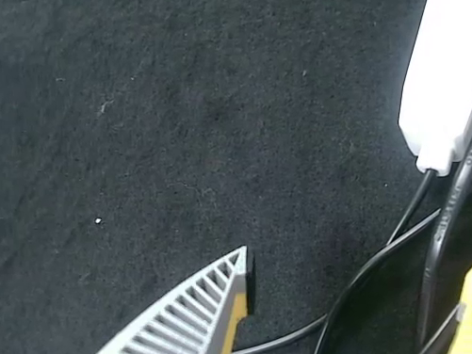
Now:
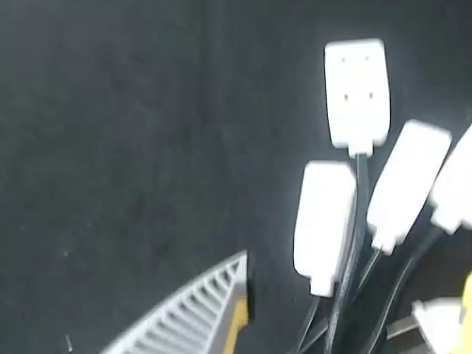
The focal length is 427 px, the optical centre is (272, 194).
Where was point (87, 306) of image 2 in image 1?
[121, 173]
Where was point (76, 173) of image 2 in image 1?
[124, 18]
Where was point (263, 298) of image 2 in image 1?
[344, 180]
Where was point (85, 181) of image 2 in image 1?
[133, 27]
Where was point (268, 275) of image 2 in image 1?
[355, 150]
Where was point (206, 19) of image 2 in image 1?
out of view
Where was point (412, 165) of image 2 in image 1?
out of view
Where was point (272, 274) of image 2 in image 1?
[360, 149]
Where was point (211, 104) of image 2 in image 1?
out of view
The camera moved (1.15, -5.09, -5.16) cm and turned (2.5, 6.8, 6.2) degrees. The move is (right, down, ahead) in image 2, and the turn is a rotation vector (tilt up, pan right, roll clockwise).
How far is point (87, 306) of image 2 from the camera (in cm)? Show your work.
In image 1: (121, 173)
Lens distortion: small
Corrected for the turn = (121, 173) rotated by (-2.5, -6.8, -6.2) degrees = (61, 211)
Shift in y = 211 − 306 = -95 px
Pixels from centre = 211 − 194 = 17 px
Depth = (focal length × move down − pixels from centre × move ahead) ÷ shift = (427 × (-5.09) − 17 × (-5.16)) ÷ (-95) = (-2173.43 − (-87.72)) ÷ (-95) = -2085.71 ÷ (-95) = 22.0 cm
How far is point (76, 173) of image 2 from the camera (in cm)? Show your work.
In image 1: (124, 18)
Lens distortion: small
Corrected for the turn = (124, 18) rotated by (-2.5, -6.8, -6.2) degrees = (49, 51)
Shift in y = 51 − 173 = -122 px
Pixels from centre = 51 − 194 = -143 px
Depth = (focal length × move down − pixels from centre × move ahead) ÷ shift = (427 × (-5.09) − (-143) × (-5.16)) ÷ (-122) = (-2173.43 − 737.88) ÷ (-122) = -2911.31 ÷ (-122) = 23.9 cm
